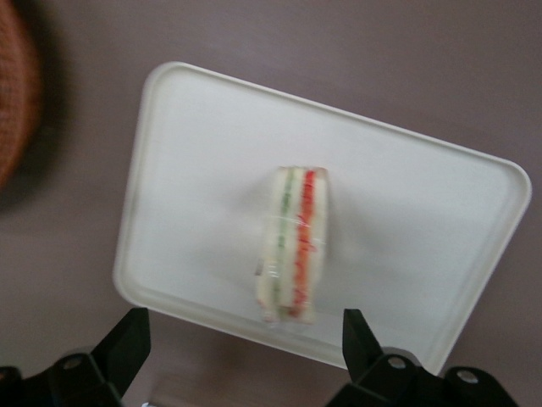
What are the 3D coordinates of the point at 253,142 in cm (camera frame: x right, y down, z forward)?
(-2.0, -6.5, 32.6)

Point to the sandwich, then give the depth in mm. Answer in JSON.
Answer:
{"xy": [294, 246], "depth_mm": 295}

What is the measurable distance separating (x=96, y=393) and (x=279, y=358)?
0.334 meters

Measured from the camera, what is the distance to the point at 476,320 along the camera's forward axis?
0.353m

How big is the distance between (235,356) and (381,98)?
12.94 inches

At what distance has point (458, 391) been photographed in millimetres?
90

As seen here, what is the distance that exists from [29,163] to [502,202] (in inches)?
19.32

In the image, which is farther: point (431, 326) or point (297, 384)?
point (297, 384)

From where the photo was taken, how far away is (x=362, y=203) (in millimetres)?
332

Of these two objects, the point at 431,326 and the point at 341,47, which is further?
the point at 431,326

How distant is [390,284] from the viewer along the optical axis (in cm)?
35.1

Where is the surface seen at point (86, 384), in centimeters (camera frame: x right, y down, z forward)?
(-5.3, 5.0, 9.3)

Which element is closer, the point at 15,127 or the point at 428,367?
the point at 15,127

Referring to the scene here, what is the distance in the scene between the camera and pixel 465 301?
34.8 centimetres

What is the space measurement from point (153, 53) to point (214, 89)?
0.068 meters

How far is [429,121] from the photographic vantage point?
1.007ft

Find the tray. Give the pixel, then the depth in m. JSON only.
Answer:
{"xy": [406, 204], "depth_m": 0.328}

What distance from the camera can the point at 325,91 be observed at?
1.013 ft

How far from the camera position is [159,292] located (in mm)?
379
